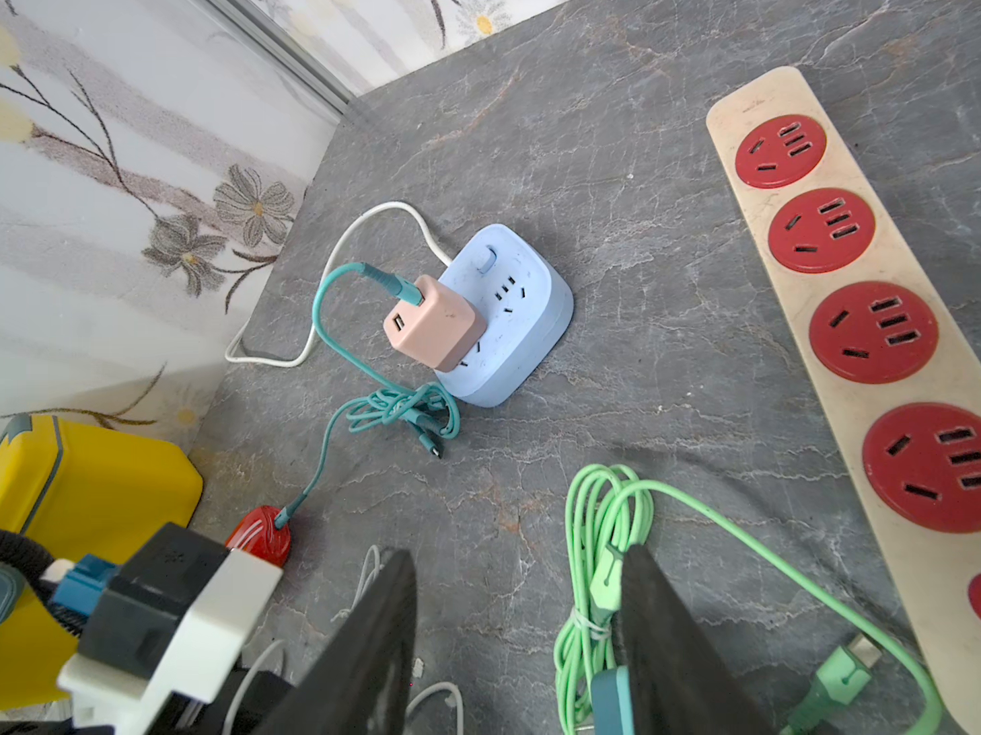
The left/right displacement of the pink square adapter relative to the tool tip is forty-four millimetres left.
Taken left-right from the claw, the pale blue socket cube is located five millimetres right.
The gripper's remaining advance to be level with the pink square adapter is one hundred sixty-five millimetres.
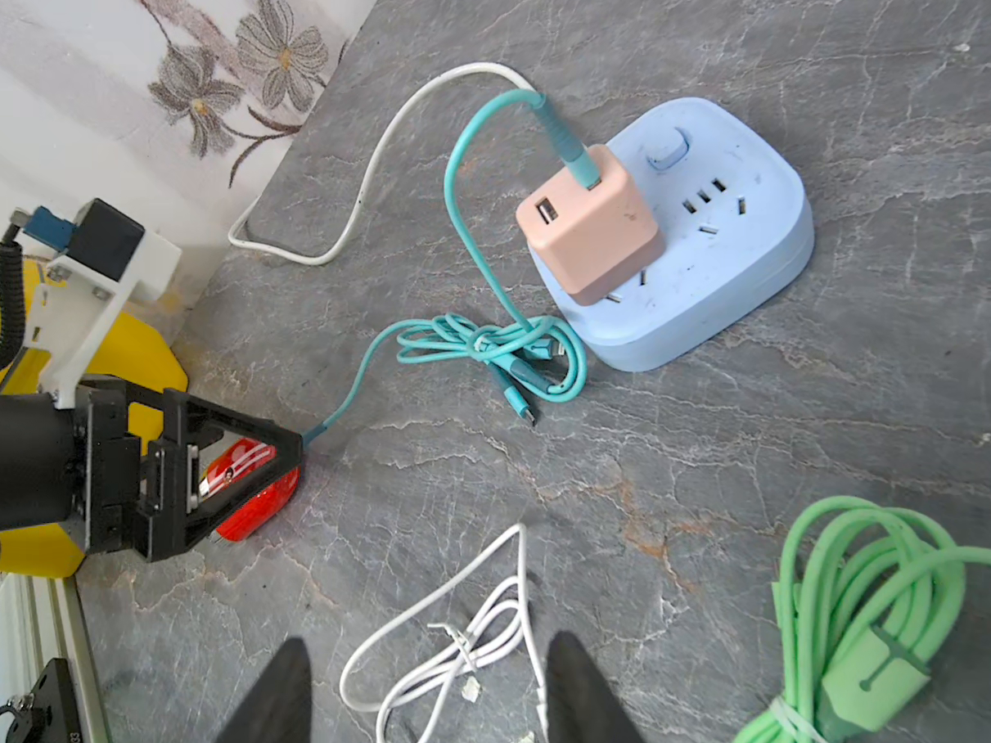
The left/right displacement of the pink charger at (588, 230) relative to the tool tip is sixty millimetres right.
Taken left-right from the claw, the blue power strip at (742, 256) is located one hundred sixteen millimetres right.
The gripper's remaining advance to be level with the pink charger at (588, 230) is one hundred thirty-four millimetres.
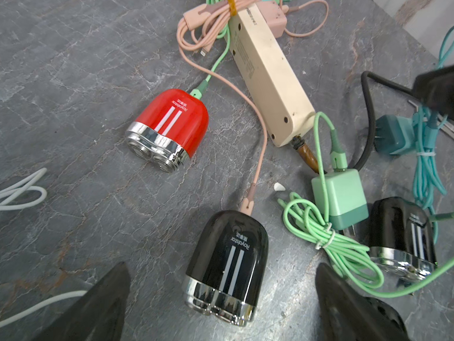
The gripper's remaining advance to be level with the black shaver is thirty-two millimetres.
